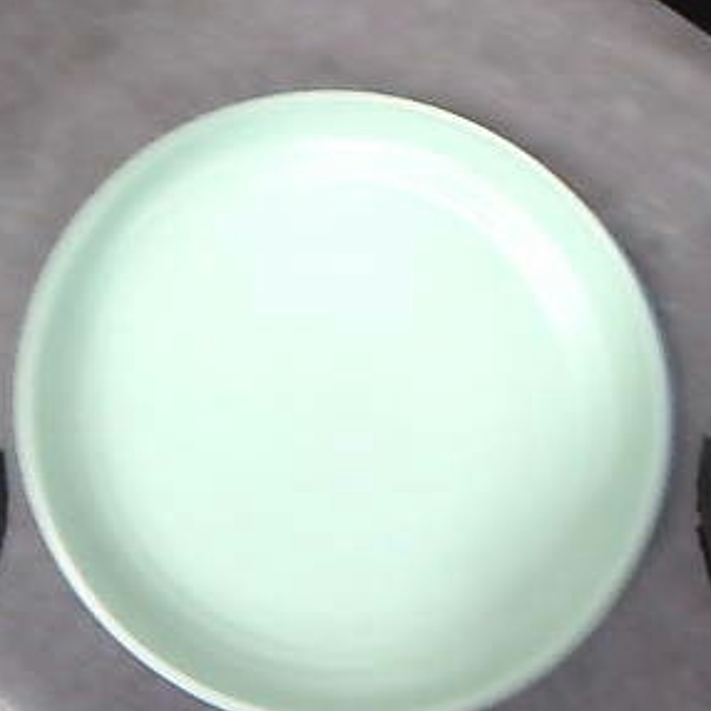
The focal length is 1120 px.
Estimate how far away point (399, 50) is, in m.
0.435
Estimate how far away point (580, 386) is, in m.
0.377
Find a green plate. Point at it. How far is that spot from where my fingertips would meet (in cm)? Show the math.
Where the fingertips would meet: pixel (362, 479), depth ≈ 12.3 cm
Green plate: pixel (344, 401), depth ≈ 37.6 cm
Forward = object depth − fingertip depth = 37.6 − 12.3 = 25.3 cm
Right of the fingertips ≈ -0.4 cm
Down from the fingertips ≈ 3.5 cm
Distance = √(forward² + right² + down²) = √(25.3² + (-0.4)² + 3.5²) = 25.5 cm
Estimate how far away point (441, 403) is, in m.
0.378
